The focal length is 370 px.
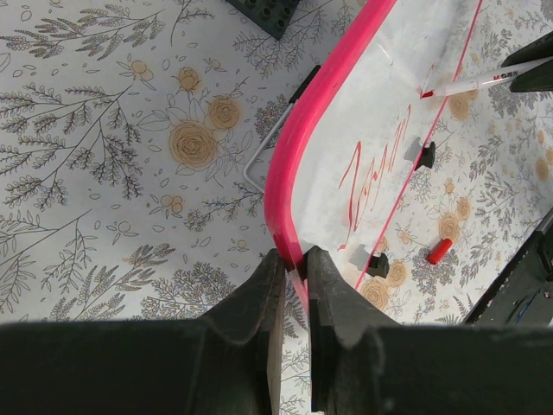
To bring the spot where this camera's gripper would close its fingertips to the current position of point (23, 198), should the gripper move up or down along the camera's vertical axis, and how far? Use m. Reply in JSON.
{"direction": "up", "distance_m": 0.026}

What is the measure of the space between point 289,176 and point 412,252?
359mm

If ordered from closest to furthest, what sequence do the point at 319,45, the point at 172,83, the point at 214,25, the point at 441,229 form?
the point at 172,83 < the point at 214,25 < the point at 319,45 < the point at 441,229

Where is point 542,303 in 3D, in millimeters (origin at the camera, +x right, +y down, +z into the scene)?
(405, 145, 529)

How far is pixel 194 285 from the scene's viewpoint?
0.305m

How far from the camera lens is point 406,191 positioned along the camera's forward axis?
0.423 metres

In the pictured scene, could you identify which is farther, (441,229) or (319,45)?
(441,229)

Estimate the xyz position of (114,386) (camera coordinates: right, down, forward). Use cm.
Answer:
(-1.3, 1.5, 3.1)

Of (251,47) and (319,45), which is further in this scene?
(319,45)

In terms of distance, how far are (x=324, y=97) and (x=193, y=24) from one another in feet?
0.889

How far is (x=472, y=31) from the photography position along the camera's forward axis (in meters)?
0.511

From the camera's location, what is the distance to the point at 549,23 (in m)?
0.626

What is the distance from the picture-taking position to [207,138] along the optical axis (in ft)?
1.050

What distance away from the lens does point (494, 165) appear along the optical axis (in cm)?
51.0

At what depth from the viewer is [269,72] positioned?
0.353 m

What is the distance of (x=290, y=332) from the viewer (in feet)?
1.111

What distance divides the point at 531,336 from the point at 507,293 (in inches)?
22.29

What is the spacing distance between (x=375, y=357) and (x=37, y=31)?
1.073 feet

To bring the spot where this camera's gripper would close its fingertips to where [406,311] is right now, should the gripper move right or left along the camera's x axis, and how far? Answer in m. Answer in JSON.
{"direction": "right", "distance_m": 0.137}

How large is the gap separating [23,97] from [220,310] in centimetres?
25.9

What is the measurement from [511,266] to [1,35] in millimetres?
614

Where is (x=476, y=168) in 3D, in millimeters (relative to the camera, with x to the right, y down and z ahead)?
(276, -54, 489)

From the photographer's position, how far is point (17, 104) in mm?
263

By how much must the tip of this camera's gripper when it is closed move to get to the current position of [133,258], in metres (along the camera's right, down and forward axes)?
(-0.116, 0.018, 0.137)

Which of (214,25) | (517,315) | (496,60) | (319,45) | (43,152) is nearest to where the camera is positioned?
(43,152)

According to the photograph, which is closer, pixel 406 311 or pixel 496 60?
pixel 406 311

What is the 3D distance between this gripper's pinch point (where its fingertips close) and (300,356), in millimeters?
225
